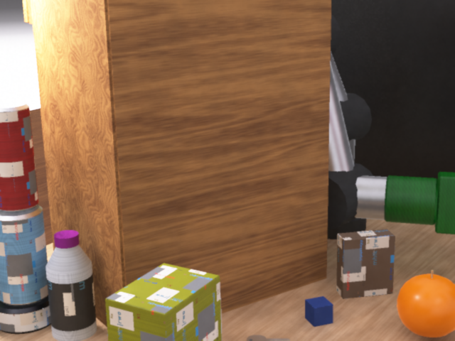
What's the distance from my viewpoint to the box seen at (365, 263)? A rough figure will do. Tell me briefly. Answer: 102cm or so.
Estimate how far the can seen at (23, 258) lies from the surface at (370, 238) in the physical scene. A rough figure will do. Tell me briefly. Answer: 46cm or so.
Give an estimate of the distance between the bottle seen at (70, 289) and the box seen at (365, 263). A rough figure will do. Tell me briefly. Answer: Around 40cm, point to point.
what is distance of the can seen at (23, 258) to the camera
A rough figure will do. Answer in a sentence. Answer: It's 93cm away.
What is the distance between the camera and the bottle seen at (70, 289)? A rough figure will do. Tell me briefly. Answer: 91cm.
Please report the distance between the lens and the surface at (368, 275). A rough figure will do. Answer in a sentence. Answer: It's 102cm away.
